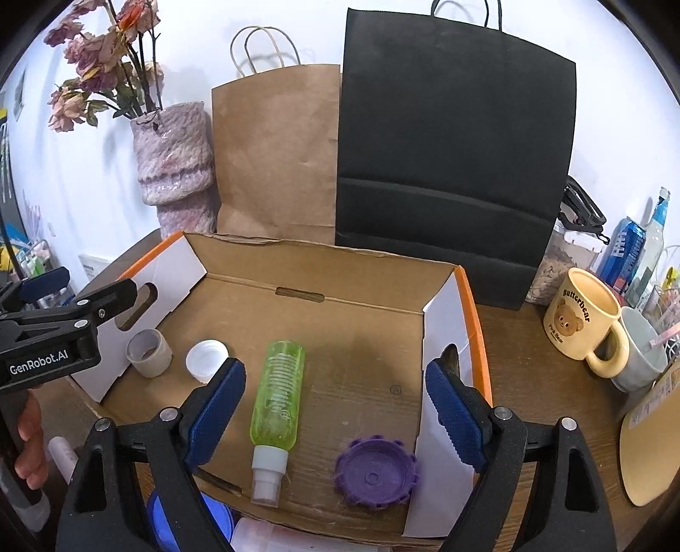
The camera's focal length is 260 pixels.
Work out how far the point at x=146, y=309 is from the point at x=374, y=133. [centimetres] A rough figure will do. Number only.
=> 30
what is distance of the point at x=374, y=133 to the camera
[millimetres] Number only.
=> 220
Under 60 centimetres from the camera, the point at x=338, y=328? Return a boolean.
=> true
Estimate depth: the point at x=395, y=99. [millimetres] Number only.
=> 195
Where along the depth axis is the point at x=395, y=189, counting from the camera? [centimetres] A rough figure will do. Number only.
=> 25
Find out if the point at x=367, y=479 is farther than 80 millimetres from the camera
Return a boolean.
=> true
